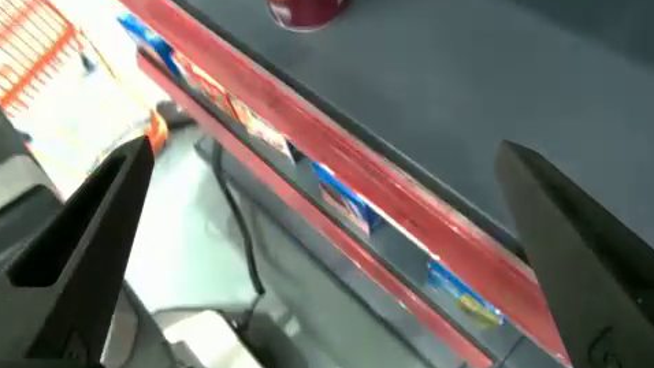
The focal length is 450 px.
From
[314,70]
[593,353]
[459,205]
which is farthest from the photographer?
[314,70]

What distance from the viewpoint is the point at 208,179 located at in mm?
1477

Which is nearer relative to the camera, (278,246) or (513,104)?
(513,104)

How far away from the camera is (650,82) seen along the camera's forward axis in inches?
11.12

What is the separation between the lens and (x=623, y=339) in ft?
0.260

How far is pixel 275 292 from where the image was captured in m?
1.321

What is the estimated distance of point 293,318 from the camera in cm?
127.4

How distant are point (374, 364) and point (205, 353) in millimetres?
431

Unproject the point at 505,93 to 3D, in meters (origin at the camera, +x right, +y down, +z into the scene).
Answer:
(0.114, -0.058, 0.292)

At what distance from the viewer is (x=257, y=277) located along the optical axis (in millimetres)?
1339

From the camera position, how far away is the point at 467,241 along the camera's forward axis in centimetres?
27.4

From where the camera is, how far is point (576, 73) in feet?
0.953

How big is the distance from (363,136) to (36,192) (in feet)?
1.263

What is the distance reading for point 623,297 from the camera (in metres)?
0.079

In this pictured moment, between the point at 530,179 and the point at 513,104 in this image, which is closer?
the point at 530,179

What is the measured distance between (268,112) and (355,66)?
0.077 m

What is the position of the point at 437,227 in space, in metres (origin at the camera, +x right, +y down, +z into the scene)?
(0.068, 0.027, 0.283)

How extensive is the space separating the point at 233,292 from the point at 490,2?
120.4 centimetres

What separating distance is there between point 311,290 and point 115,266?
1.223 m

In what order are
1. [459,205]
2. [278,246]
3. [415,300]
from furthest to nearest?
1. [278,246]
2. [415,300]
3. [459,205]

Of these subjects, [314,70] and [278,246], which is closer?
[314,70]

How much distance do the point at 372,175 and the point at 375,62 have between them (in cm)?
8.3

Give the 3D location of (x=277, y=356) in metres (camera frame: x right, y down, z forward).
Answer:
(-0.137, 0.467, 1.223)
